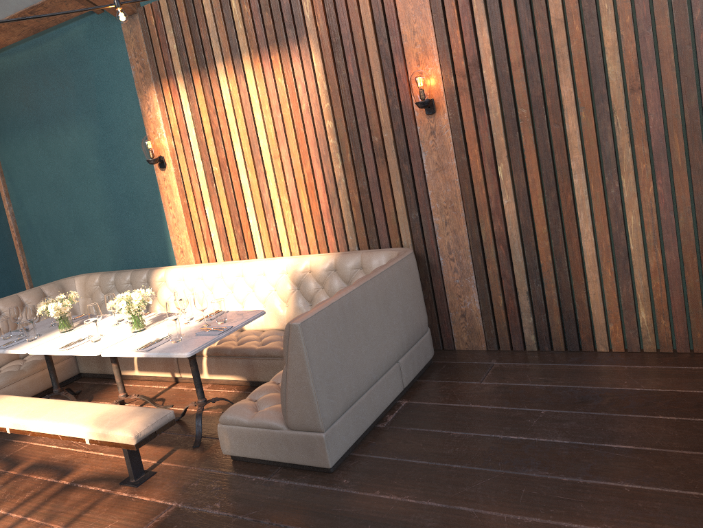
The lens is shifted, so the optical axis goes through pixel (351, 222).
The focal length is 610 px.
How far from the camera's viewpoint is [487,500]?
277 centimetres

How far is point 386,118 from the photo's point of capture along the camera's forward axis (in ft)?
14.9

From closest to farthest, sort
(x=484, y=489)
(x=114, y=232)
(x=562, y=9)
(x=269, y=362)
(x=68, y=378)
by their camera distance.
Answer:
(x=484, y=489), (x=562, y=9), (x=269, y=362), (x=68, y=378), (x=114, y=232)

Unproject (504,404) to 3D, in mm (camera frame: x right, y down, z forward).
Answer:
(922, 1089, 3649)

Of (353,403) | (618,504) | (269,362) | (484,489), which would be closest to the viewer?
(618,504)

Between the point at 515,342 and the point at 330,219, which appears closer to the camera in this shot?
the point at 515,342

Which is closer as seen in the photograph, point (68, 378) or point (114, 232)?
point (68, 378)

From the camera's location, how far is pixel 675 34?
3.59m

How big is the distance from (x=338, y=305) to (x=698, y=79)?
8.20ft

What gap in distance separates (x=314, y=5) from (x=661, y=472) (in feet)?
12.3

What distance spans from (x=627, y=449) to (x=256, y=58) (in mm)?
3820

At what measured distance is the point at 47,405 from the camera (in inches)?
157

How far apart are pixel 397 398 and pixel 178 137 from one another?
10.3ft

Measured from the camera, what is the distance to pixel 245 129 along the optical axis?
5.19 meters

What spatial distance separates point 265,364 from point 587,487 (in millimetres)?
2506

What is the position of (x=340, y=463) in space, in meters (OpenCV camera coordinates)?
(-0.06, 1.32, 3.32)

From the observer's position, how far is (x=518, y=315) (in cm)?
437

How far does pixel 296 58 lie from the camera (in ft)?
15.7

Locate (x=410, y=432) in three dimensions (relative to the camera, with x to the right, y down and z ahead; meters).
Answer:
(0.34, 1.22, 3.53)

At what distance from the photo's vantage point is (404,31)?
4.34 metres

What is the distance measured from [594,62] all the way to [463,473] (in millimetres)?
2546

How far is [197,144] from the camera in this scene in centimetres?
548

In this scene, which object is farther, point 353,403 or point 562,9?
point 562,9
